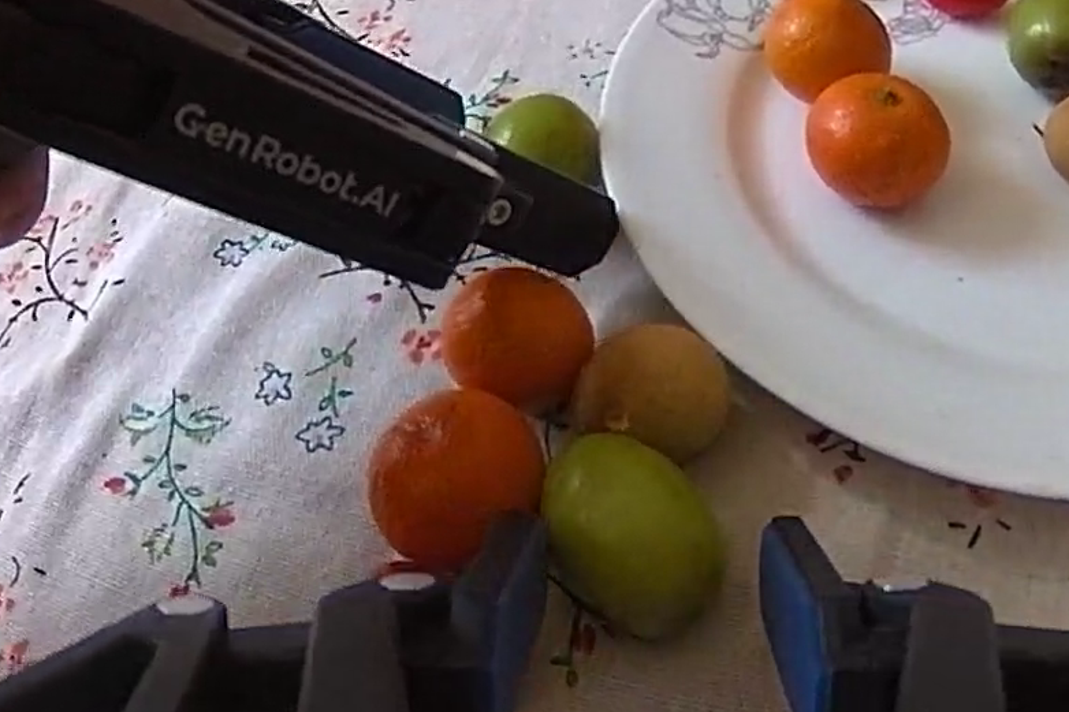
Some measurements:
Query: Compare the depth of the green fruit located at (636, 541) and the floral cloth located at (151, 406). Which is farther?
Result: The floral cloth
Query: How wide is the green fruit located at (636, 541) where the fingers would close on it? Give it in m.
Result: 0.036 m
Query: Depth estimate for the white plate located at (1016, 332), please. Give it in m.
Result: 0.202 m
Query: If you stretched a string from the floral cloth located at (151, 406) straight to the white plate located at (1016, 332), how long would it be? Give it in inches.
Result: 7.5 in
